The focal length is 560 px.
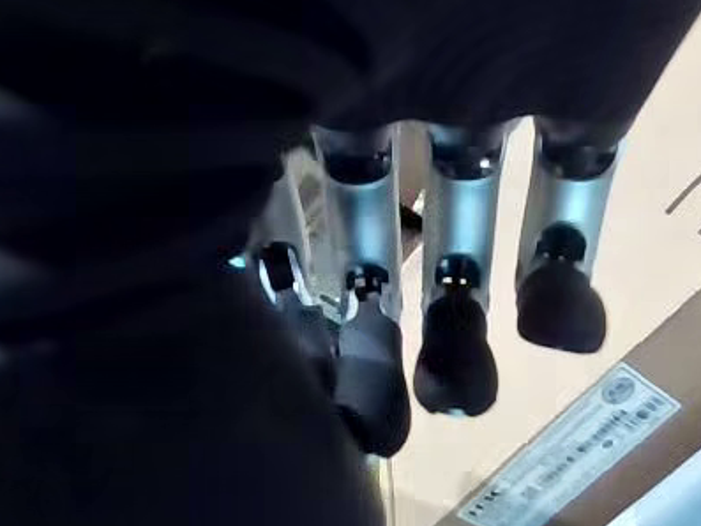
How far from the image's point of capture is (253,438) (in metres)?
0.076

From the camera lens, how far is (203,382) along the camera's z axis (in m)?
0.075

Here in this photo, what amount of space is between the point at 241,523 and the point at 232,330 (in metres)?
0.029

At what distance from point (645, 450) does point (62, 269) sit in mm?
281

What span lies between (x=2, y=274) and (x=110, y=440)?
0.081ft

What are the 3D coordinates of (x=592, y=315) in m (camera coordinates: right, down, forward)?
(0.050, 0.011, 0.112)

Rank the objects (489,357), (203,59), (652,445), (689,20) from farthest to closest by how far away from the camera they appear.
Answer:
1. (652,445)
2. (489,357)
3. (689,20)
4. (203,59)

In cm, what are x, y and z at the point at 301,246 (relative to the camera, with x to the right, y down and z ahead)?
(-1.2, -0.4, 13.5)

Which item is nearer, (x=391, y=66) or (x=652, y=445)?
(x=391, y=66)

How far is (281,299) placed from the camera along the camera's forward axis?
5.11 inches

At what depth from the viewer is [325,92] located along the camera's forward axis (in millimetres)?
72

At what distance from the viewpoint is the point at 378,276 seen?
4.98 inches

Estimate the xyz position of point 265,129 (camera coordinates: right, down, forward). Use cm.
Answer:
(-1.0, -1.5, 6.8)

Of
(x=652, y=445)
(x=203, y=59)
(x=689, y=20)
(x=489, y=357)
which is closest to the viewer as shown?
(x=203, y=59)

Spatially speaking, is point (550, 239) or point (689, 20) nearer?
point (689, 20)

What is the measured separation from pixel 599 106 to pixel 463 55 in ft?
0.088

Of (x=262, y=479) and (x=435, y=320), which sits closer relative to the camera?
(x=262, y=479)

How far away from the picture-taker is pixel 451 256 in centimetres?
12.6

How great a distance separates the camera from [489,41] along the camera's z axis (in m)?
0.079

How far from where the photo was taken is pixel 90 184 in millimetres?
63

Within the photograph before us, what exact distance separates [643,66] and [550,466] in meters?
0.232

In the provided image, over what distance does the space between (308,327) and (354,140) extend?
0.043m

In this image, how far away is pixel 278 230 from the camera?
128 mm
